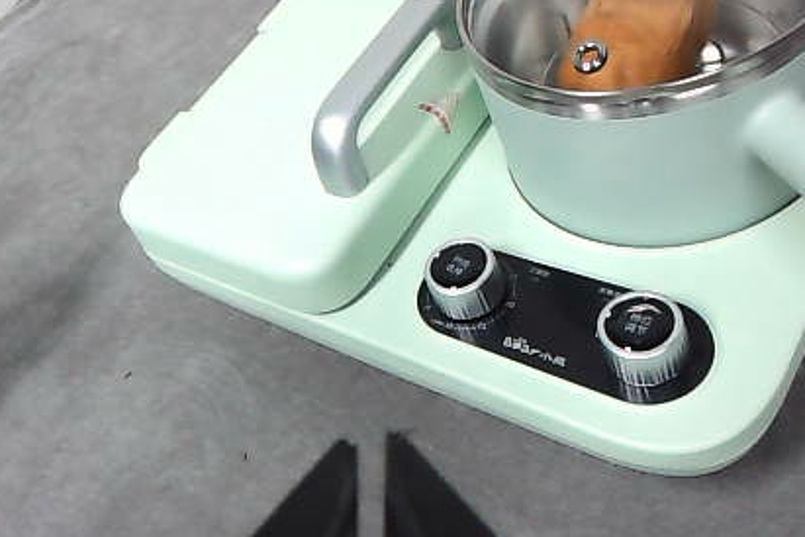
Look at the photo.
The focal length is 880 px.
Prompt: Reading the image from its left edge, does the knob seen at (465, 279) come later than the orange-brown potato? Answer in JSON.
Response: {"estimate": "no"}

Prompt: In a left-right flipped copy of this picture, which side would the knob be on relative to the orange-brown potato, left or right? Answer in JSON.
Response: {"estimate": "right"}

